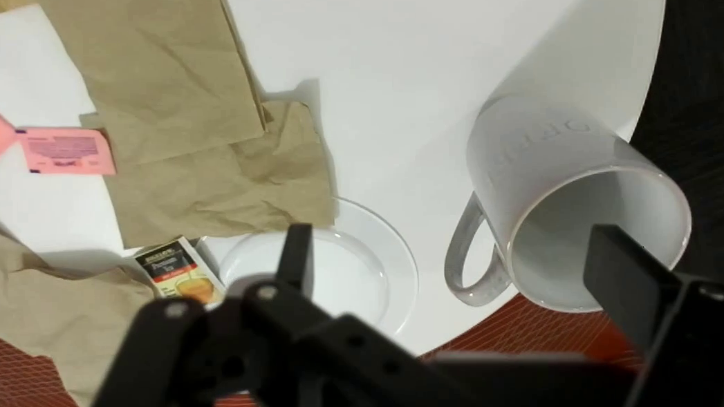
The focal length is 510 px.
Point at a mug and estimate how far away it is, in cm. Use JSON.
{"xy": [530, 143], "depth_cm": 26.3}
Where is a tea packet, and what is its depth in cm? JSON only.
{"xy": [180, 269], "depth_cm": 38.5}
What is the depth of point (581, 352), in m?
0.82
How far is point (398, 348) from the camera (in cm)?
9.0
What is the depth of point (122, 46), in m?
0.31
